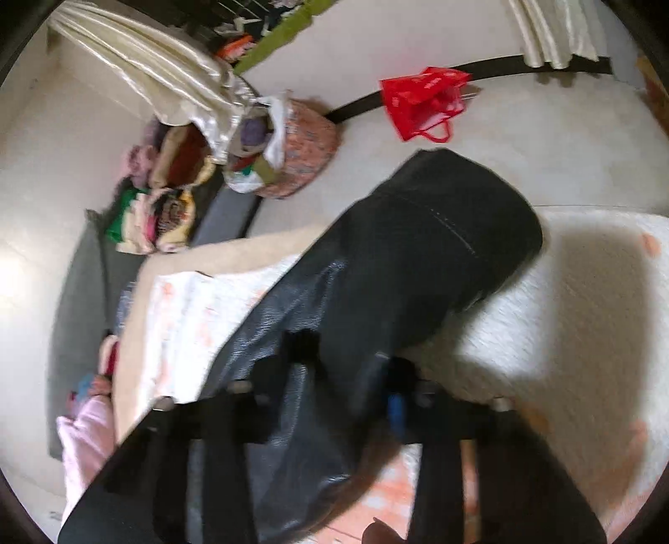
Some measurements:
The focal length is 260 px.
- I'd like to know how much farther pixel 199,232 is than pixel 330,458 from where the camera is. Use meters. Return JSON.
- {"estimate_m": 1.154}
- What's the z-distance of pixel 225,90 from the camera? Use meters. Return JSON.
- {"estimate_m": 1.098}
- At which pixel can you see the red bag, and how far away, in meters? Return JSON.
- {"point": [426, 101], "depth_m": 0.755}
- The sleeve @ 418,260 — depth? Use meters. Return JSON.
- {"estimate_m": 0.091}
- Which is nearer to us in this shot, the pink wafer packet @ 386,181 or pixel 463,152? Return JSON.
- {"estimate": null}
